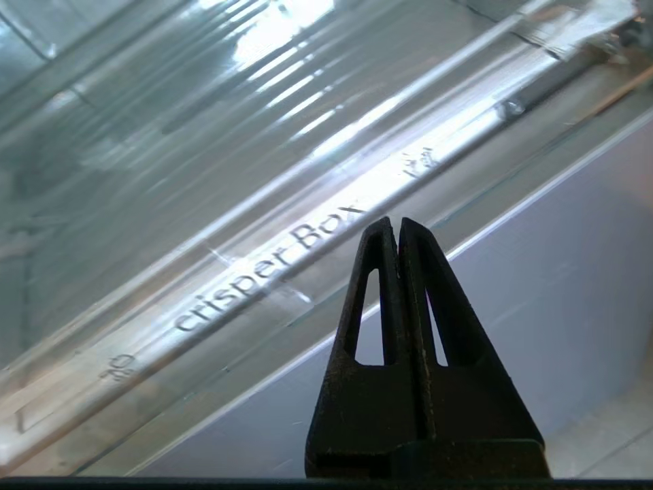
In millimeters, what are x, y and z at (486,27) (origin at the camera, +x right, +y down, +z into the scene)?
(100, -136, 266)

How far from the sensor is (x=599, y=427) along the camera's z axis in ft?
2.590

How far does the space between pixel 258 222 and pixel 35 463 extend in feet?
0.690

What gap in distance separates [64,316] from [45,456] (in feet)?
0.298

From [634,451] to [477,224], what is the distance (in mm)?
785

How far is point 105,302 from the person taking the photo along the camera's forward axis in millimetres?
288

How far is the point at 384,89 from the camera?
276mm

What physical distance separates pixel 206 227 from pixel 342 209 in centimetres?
8.6

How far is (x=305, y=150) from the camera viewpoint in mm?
277

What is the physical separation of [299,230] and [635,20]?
0.228m

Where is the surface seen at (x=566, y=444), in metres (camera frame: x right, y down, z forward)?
(0.459, 0.383, 0.800)

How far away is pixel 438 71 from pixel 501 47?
41mm

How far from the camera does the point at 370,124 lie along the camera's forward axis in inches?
10.67

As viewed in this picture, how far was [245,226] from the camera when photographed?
279 millimetres

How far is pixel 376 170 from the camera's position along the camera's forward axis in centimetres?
27.4

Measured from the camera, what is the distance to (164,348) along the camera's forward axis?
0.958 feet

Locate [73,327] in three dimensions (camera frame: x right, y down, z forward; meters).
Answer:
(-0.160, 0.052, 0.289)

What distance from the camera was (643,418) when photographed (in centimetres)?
76.4
